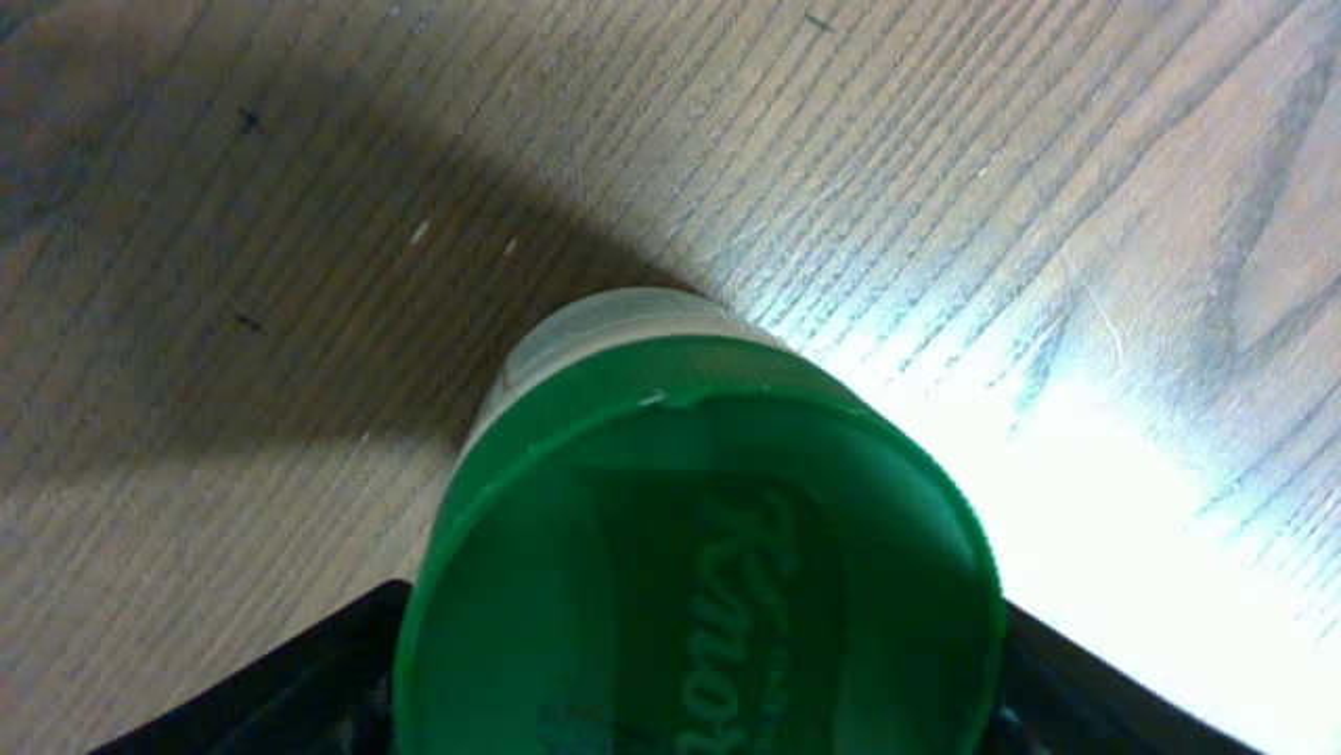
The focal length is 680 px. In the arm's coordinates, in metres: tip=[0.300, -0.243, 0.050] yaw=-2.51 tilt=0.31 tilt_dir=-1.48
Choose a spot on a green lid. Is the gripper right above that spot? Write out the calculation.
Green lid: at (709, 588)
Going straight down, the gripper lands at: (667, 619)
Offset right in the image ≈ 0.003 m
Offset up in the image ≈ 0.010 m
Image right, in the arm's axes = (cos(yaw), sin(yaw)) = (cos(-2.51), sin(-2.51)) = (-0.807, -0.590)
Image up, in the arm's axes = (-sin(yaw), cos(yaw)) = (0.590, -0.807)
Move = offset right * image right + offset up * image up = 0.003 * (-0.807, -0.590) + 0.010 * (0.590, -0.807) = (0.003, -0.010) m
New position = tip + move = (0.300, -0.243) + (0.003, -0.010) = (0.303, -0.253) m
Distance to move = sqrt(0.003^2 + (-0.010)^2) = 0.010 m
Lined up (within 0.02 m)? 0.010 < 0.02, so yes
